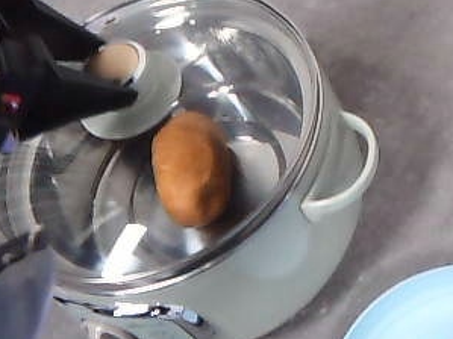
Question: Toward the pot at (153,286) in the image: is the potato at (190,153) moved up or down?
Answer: Down.

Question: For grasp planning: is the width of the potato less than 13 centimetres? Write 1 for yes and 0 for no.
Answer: 1

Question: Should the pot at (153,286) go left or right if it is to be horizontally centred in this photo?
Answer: Right.

